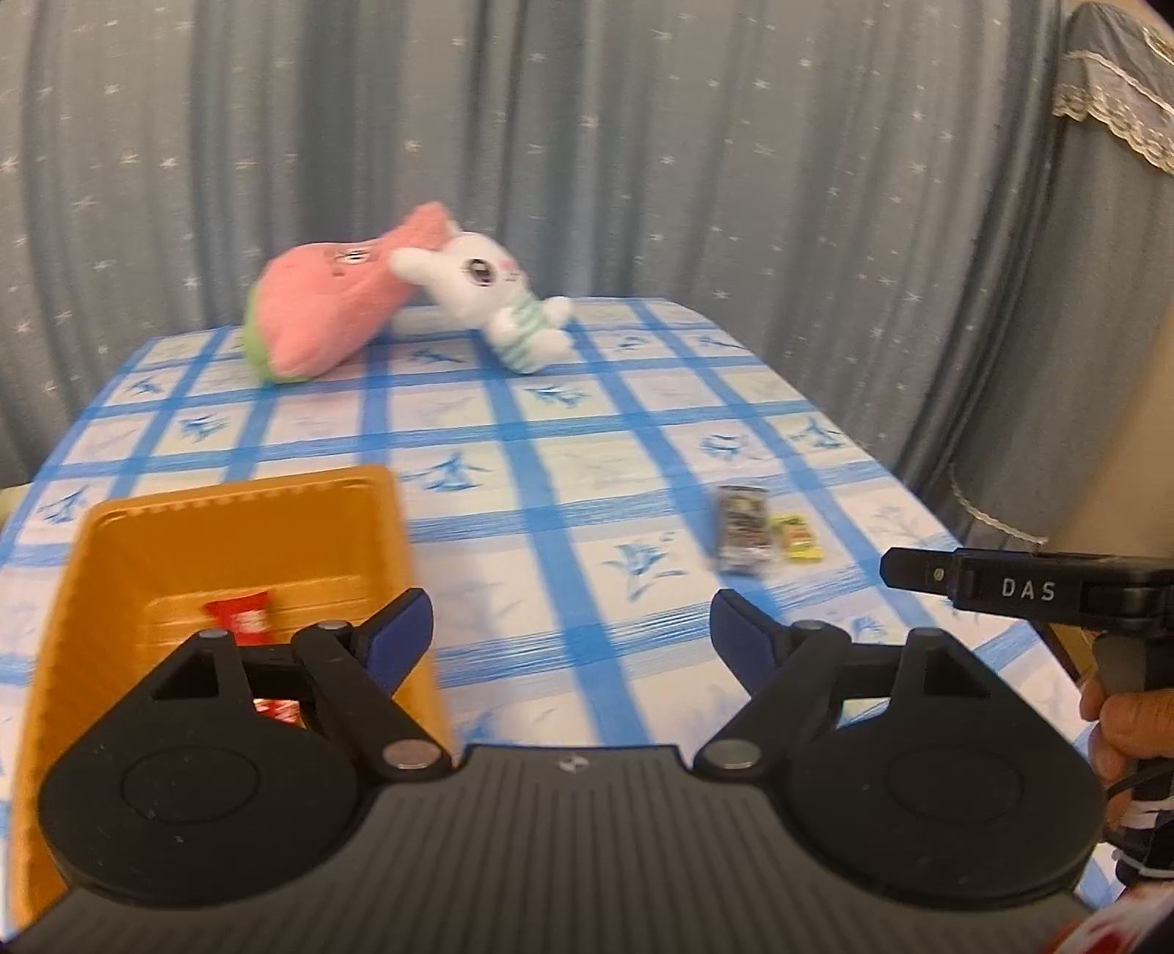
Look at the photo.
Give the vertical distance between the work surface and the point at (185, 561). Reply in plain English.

Its height is 2.7 centimetres.

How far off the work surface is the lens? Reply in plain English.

The camera is at 26.4 centimetres.

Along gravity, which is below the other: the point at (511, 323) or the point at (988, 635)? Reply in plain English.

It's the point at (988, 635).

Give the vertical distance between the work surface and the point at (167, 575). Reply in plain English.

It's 1.9 centimetres up.

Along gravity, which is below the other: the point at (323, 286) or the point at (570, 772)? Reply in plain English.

It's the point at (323, 286).

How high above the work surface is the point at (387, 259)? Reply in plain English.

Its height is 12.1 centimetres.

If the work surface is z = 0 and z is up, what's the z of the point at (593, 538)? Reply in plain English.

Its height is 0.0 centimetres.

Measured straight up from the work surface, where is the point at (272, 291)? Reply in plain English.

Its height is 10.1 centimetres.

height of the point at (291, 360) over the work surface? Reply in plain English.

It's 5.6 centimetres up.

